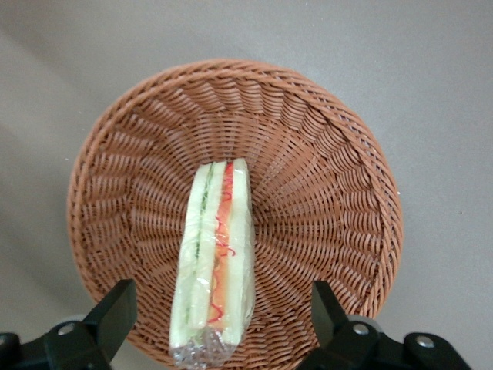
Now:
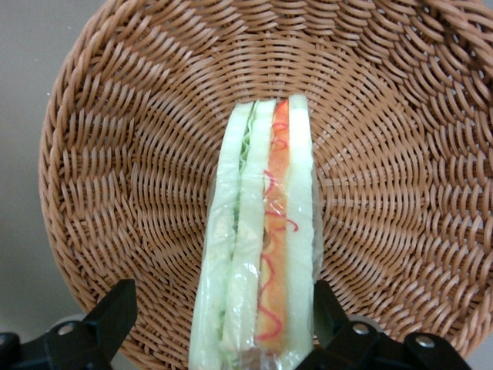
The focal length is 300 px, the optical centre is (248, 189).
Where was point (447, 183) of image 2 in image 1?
[352, 210]
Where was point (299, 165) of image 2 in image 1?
[237, 211]
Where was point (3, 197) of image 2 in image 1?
[37, 235]
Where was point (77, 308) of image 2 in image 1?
hidden
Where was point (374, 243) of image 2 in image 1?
[306, 254]
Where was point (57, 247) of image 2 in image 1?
[82, 272]
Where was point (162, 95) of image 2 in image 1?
[149, 158]
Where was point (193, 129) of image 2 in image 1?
[173, 181]
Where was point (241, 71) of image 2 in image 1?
[203, 140]
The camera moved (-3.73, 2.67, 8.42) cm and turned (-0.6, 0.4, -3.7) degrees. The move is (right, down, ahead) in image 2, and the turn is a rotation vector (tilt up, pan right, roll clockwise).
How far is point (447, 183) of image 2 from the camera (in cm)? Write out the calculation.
In image 1: (352, 210)
Lens distortion: small
Without the rotation = (352, 210) rotated by (0.6, -0.4, 3.7) degrees = (348, 213)
Disparity in x = 348 - 447 = -99 px
Pixels from centre = 348 - 248 = 100 px
Depth = (focal length × move right - pixels from centre × move ahead) / disparity = (300 × (-3.73) - 100 × 8.42) / (-99) = (-1119 - 842) / (-99) = -1961 / (-99) = 19.8 cm
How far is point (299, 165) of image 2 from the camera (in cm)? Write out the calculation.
In image 1: (237, 211)
Lens distortion: small
Without the rotation = (237, 211) rotated by (0.6, -0.4, 3.7) degrees = (234, 207)
Disparity in x = 234 - 299 = -65 px
Pixels from centre = 234 - 248 = -14 px
Depth = (focal length × move right - pixels from centre × move ahead) / disparity = (300 × (-3.73) - (-14) × 8.42) / (-65) = (-1119 - (-117.88)) / (-65) = -1001.12 / (-65) = 15.4 cm
